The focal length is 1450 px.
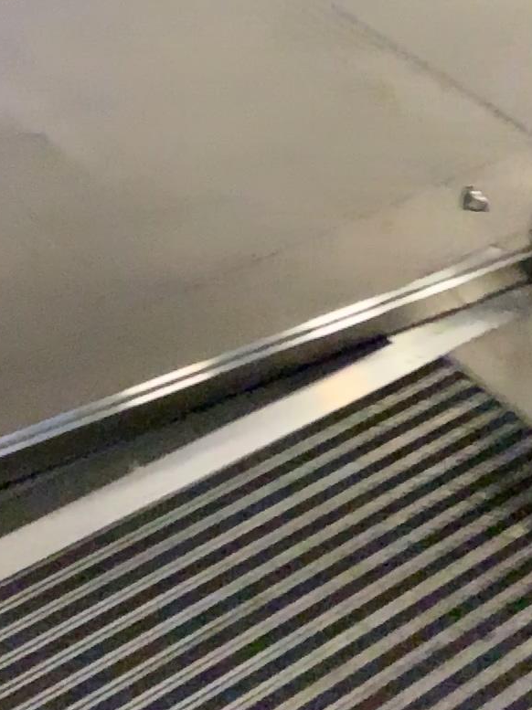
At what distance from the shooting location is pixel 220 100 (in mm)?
2599

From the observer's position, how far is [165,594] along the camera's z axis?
1757 mm

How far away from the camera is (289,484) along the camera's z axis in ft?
6.25

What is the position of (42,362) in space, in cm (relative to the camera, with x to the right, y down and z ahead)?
(-31, 1, 204)

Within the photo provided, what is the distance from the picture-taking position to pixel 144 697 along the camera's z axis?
1.65 m

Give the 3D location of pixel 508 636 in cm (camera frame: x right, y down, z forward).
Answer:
(28, 32, 176)

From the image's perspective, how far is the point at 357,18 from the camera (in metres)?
2.87

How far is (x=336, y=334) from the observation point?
6.93ft

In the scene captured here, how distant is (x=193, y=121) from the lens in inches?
100.0

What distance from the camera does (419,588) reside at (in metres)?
1.80

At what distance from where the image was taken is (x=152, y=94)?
8.50 feet
